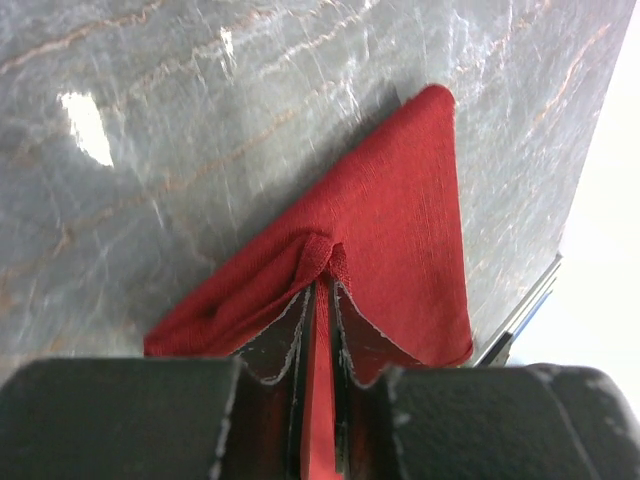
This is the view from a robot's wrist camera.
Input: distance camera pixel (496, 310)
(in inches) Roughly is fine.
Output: It's about 18 inches away.
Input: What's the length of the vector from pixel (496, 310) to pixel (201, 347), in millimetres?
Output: 411 millimetres
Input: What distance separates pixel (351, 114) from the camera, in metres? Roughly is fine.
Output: Roughly 0.17 metres.
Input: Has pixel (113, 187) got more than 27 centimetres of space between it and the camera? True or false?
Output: false
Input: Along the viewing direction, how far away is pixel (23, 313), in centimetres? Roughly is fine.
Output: Roughly 10 centimetres from the viewpoint.
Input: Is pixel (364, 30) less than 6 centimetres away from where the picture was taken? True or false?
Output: false
